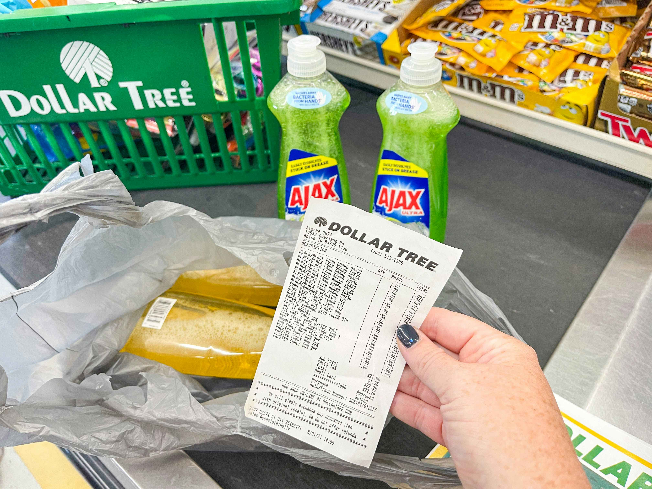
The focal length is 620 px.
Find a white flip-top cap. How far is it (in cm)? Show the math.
Location: (421, 65)
Edge pixels: (418, 85), (425, 42)
Apparent size = sqrt((425 - 418)^2 + (85 - 42)^2) = 44 px
Actual size ≈ 4.3 cm
Distance = focal length * actual size / apparent size = 620 * 4.3 / 44 = 60.6 cm
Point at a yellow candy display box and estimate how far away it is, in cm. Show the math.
Location: (527, 98)
Edge pixels: (441, 77), (594, 111)
Apparent size = sqrt((594 - 441)^2 + (111 - 77)^2) = 157 px
Actual size ≈ 20.9 cm
Distance = focal length * actual size / apparent size = 620 * 20.9 / 157 = 82.5 cm
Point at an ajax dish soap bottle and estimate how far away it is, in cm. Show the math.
Location: (416, 146)
Edge pixels: (412, 222), (420, 42)
Apparent size = sqrt((420 - 412)^2 + (222 - 42)^2) = 180 px
Actual size ≈ 18.9 cm
Distance = focal length * actual size / apparent size = 620 * 18.9 / 180 = 65.1 cm
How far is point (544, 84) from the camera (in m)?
0.823
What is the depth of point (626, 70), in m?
0.755
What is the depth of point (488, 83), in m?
0.861
